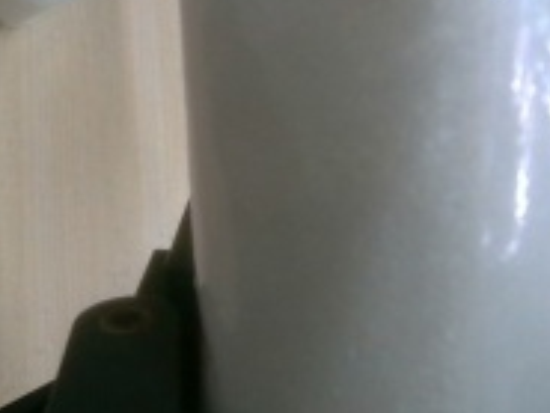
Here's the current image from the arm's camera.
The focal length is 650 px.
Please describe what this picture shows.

The picture is a blurred close view of a smooth, shiny grey object beside a dark gripper part, with a pale wood-like surface behind them.

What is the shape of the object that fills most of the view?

It has a nearly straight, upright left edge and a smooth surface that appears rounded.

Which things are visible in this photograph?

A glossy grey object, a pale wood-like surface, and a dark gripper part.

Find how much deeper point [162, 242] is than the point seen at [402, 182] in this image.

Point [162, 242] is 20.6 cm farther back.

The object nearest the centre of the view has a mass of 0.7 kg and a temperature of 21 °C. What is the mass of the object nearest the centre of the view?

0.7 kg

